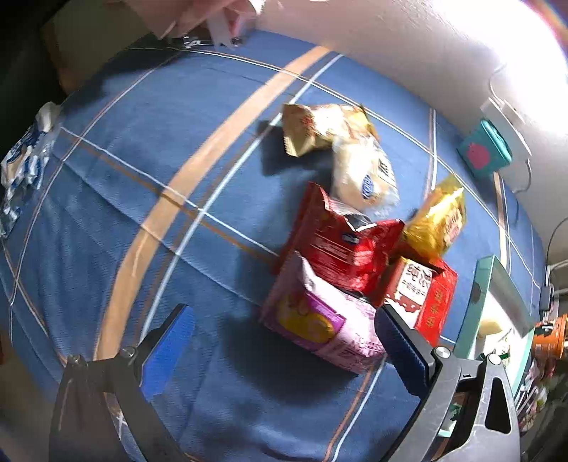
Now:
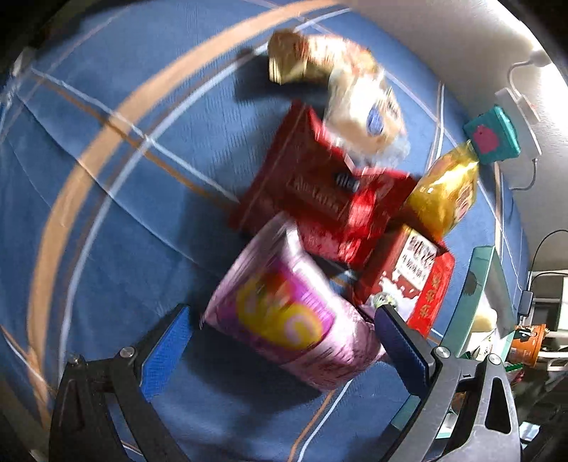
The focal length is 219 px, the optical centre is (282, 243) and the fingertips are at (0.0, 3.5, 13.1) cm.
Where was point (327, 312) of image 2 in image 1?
[337, 316]
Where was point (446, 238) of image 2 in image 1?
[444, 259]
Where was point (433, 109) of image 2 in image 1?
[427, 141]
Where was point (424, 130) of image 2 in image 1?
[419, 166]
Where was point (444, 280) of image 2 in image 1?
[447, 294]
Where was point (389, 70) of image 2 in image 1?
[384, 115]
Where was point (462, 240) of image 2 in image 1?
[462, 256]
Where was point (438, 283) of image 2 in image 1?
[441, 297]
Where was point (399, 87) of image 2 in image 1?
[395, 129]
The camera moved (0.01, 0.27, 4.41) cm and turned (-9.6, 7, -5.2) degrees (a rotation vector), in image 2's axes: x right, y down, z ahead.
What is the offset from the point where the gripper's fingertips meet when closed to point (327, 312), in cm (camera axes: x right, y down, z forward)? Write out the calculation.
Same point in image 1: (337, 316)
Lens distortion: too large to triangulate
Depth by eye ≈ 8.7 cm
Right of the camera ≈ 1.9 cm
Down from the camera ≈ 2.9 cm
From the fingertips = (right, down, depth) − fingertips = (1.9, 2.9, 8.7) − (0.0, 3.5, 13.1) = (1.9, -0.6, -4.4) cm
Between the fingers? maybe
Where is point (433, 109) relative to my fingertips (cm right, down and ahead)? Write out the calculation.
Same point in image 1: (427, 141)
Lens distortion: too large to triangulate
Depth by eye ≈ 17.3 cm
Right of the camera ≈ 17.8 cm
Down from the camera ≈ -15.7 cm
From the fingertips = (right, down, depth) − fingertips = (17.8, -15.7, 17.3) − (0.0, 3.5, 13.1) = (17.8, -19.2, 4.2) cm
Between the fingers? no
